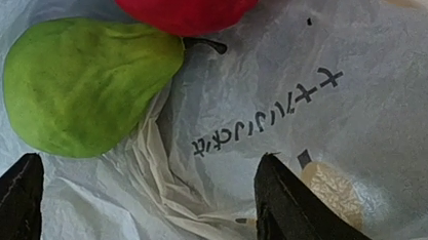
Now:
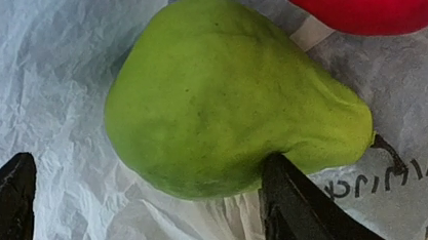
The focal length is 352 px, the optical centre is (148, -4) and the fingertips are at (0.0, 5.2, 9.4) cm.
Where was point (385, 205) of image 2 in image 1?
[260, 143]
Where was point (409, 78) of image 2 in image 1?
[264, 37]
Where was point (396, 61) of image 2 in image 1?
[253, 24]
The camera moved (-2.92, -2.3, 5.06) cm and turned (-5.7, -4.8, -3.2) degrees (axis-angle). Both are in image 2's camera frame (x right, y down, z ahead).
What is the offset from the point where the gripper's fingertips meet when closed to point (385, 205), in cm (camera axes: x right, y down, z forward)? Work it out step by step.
In image 1: (260, 143)
Lens distortion: too large to triangulate
Depth by eye ≈ 9.5 cm
Right of the camera ≈ 8.9 cm
Down from the camera ≈ 7.9 cm
Offset = (right, down, depth) − fingertips = (8.9, 7.9, 9.5) − (0.0, 5.2, 9.4) = (8.9, 2.7, 0.1) cm
Between the fingers? no
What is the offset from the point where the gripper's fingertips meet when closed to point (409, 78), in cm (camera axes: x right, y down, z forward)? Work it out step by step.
In image 1: (264, 37)
Lens distortion: too large to triangulate
Depth by eye ≈ 9.9 cm
Right of the camera ≈ 9.3 cm
Down from the camera ≈ 2.9 cm
Offset = (right, down, depth) − fingertips = (9.3, 2.9, 9.9) − (0.0, 5.2, 9.4) = (9.3, -2.3, 0.5) cm
Between the fingers? no
